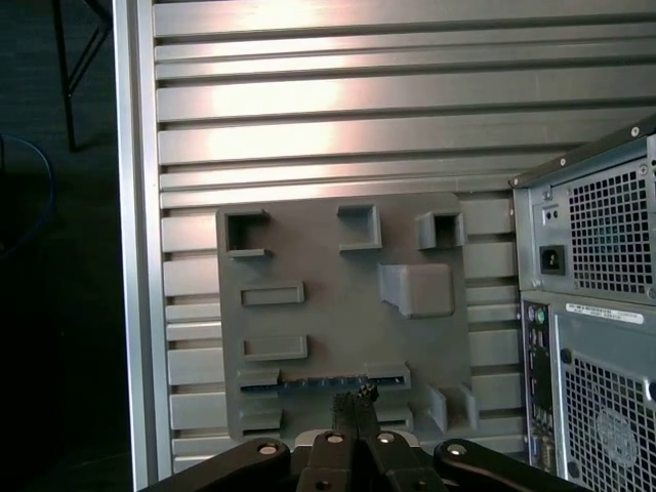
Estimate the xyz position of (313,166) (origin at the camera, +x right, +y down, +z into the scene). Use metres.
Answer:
(-0.012, -0.077, 0.370)

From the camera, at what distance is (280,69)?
1.220 feet

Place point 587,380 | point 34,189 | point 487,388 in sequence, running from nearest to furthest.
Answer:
point 587,380
point 487,388
point 34,189

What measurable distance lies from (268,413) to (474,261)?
0.228m

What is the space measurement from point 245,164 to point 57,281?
1080 millimetres

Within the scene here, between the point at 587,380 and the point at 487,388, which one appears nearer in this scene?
the point at 587,380

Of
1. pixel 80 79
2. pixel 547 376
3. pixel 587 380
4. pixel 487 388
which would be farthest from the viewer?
pixel 80 79

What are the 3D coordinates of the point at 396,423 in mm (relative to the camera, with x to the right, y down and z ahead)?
(59, 145, 341)

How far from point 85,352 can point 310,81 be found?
1130mm

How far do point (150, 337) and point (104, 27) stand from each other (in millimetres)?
1123

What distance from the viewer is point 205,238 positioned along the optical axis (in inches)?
14.44

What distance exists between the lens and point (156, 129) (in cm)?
37.0

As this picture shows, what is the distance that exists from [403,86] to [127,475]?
4.194ft

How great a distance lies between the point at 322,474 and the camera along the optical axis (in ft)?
0.300

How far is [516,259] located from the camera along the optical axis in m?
0.368

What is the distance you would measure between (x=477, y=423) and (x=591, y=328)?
0.118m

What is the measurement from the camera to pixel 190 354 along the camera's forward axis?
36.3cm

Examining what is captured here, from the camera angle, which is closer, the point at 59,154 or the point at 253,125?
the point at 253,125

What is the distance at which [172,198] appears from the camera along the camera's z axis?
368mm

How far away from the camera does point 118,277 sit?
1171 millimetres

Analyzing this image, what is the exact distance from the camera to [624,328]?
0.767 feet

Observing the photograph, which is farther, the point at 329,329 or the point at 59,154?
the point at 59,154

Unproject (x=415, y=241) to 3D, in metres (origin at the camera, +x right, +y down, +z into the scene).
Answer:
(0.079, -0.009, 0.363)
